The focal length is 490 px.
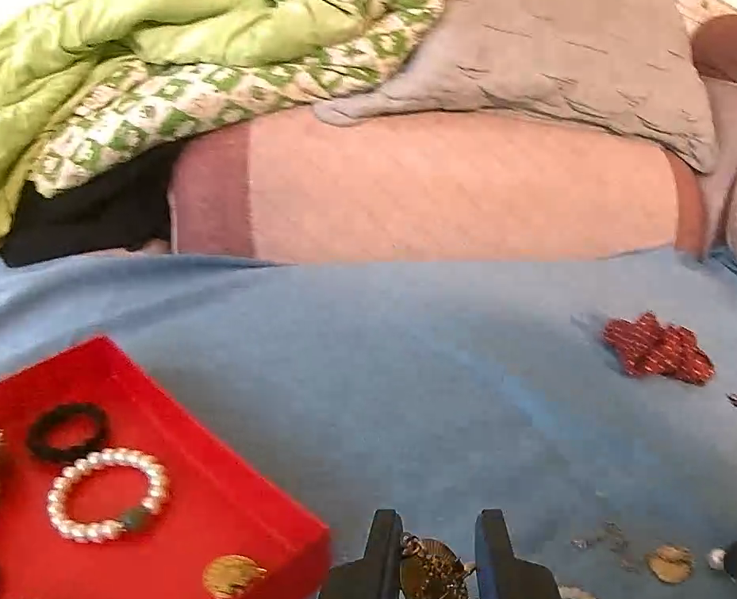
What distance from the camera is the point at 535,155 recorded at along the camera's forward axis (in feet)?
2.02

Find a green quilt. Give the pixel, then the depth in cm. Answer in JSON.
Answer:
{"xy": [125, 51], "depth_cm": 55.7}

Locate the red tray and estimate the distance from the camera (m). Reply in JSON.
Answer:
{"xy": [254, 488], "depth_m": 0.209}

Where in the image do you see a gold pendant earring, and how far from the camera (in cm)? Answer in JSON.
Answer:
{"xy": [432, 574], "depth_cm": 10.8}

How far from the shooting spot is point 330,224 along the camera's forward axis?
1.886 feet

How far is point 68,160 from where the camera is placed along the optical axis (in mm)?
507

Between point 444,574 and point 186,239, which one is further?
point 186,239

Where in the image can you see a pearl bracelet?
[105,494]

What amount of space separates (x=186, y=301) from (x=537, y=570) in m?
0.42

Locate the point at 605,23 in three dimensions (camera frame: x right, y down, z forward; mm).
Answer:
(353, -474, 636)

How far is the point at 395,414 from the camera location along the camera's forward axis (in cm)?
30.1

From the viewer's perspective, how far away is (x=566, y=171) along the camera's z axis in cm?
62.5

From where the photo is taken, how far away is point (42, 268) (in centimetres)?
45.6

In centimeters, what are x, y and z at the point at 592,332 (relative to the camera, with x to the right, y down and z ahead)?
(20.5, 2.5, 41.6)

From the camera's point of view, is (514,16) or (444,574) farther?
(514,16)

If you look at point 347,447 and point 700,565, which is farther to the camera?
point 347,447

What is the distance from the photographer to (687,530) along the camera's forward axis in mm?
204

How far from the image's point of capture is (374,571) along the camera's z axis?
0.09 m

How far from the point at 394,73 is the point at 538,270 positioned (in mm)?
310

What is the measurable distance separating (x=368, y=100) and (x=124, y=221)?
0.33 metres

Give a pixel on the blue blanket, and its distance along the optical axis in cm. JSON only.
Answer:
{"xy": [443, 408], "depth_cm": 30.8}

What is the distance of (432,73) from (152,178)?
362 millimetres
